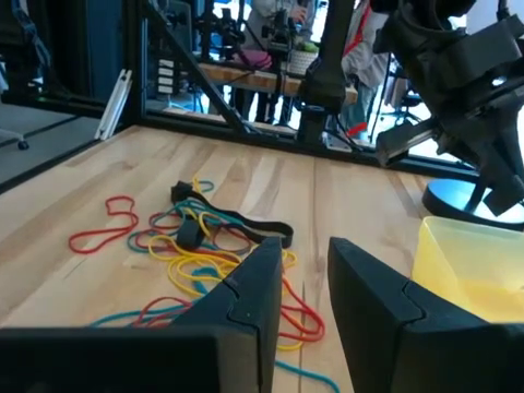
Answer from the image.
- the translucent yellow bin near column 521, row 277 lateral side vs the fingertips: right
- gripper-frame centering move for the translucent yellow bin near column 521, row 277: 26.4 cm to the right, then 17.2 cm down
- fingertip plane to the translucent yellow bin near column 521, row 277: 24.5 cm
